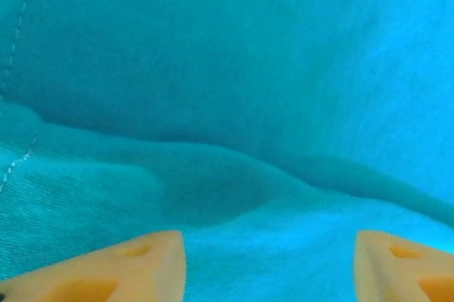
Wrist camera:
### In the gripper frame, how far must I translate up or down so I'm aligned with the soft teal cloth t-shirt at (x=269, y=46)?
36 millimeters up

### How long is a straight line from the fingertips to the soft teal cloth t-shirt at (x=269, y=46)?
approximately 51 millimeters

